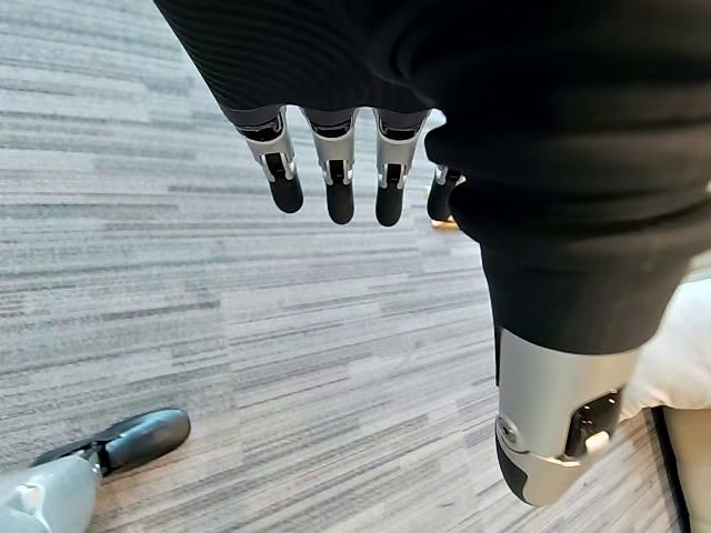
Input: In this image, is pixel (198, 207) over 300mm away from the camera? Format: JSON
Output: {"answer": true}
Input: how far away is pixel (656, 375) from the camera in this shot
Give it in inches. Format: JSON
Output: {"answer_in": 40.1}
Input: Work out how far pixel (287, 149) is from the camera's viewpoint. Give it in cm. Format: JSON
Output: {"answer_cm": 14.9}
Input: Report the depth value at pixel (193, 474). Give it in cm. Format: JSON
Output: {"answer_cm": 53.9}
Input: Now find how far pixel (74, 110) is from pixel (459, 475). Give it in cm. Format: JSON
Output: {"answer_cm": 101.6}
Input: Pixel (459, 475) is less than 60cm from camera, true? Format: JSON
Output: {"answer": false}
